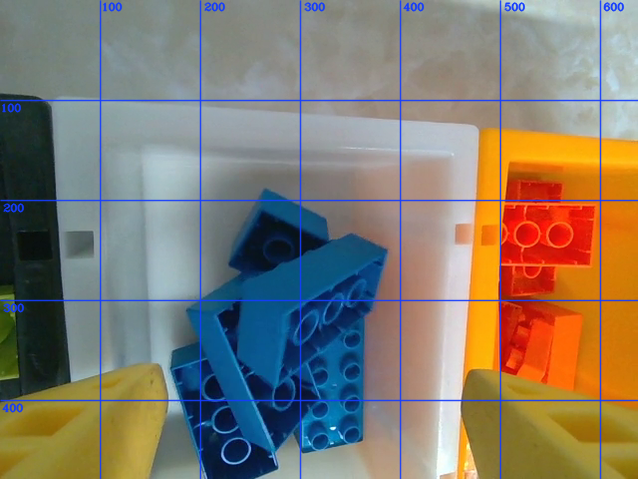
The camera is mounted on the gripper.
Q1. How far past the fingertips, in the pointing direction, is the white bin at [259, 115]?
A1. 4.2 centimeters more.

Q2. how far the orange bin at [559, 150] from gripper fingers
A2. roughly 11.6 centimeters

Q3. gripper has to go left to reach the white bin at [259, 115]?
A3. yes

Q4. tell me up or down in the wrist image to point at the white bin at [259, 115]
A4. Needs to go up.

